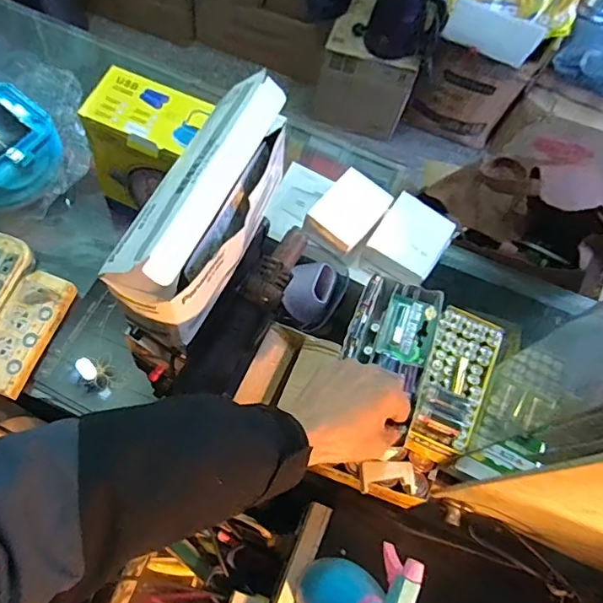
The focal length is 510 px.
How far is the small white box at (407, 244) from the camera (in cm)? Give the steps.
Edges: (416, 197), (366, 270)
Physical span ≈ 11.0 cm
Apparent span = √((416 - 366)² + (270 - 197)²) = 88 px
Depth = focal length × physical span / apparent span = 510 × 11.0 / 88 = 63.8 cm
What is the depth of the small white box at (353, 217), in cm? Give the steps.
Edges: (372, 181), (323, 244)
Physical span ≈ 9.7 cm
Apparent span = √((372 - 323)² + (244 - 181)²) = 80 px
Depth = focal length × physical span / apparent span = 510 × 9.7 / 80 = 61.8 cm
